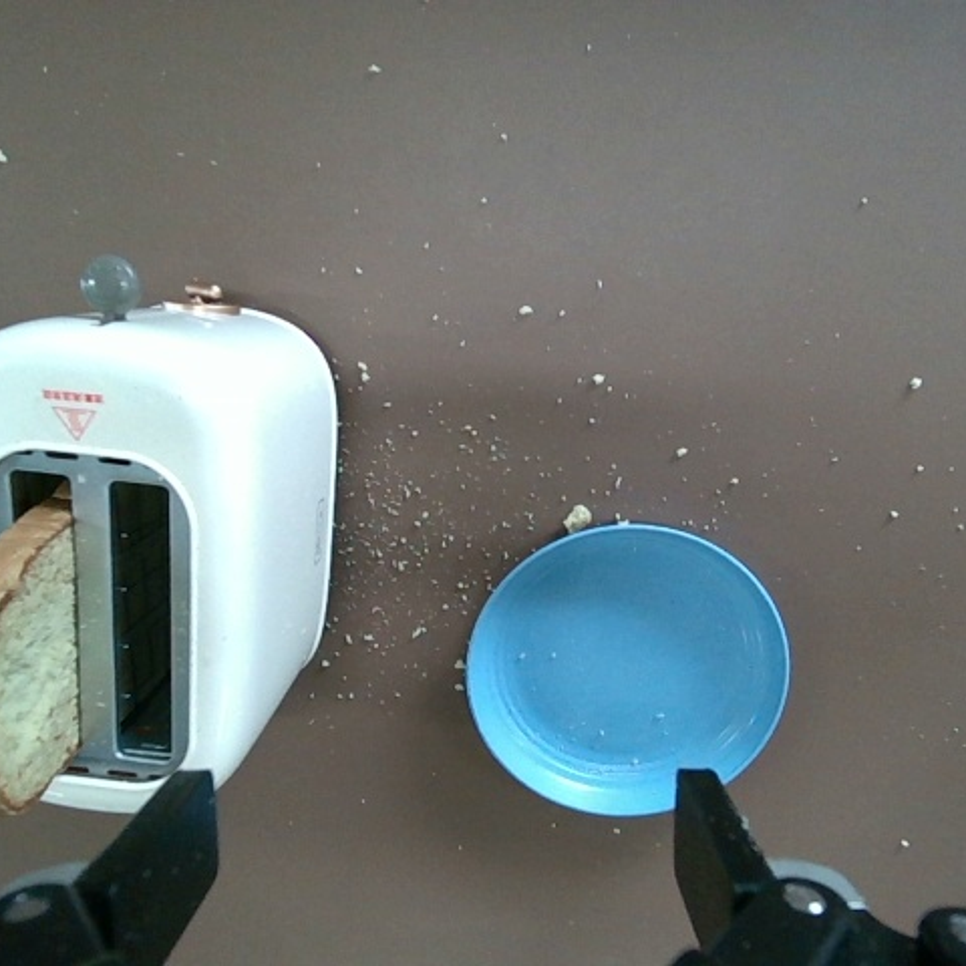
Query: Which way should I jog the tool to line it up with the toaster near <184, 421>, left or right?
Result: The toaster near <184, 421> is positioned to the gripper's left.
Query: How far ahead of your fingertips is the slice near <1, 649>, counting only the way the gripper faces, in centimetres?
Result: In the pointing direction, the distance still to close between the jaws and the slice near <1, 649> is 10.9 centimetres.
Query: The blue plate near <632, 655> — how far ahead of the fingertips along the approach axis, in centimetres?
Result: Counting only the direction the gripper points, the blue plate near <632, 655> is ahead of the jaw tips by 32.2 centimetres.
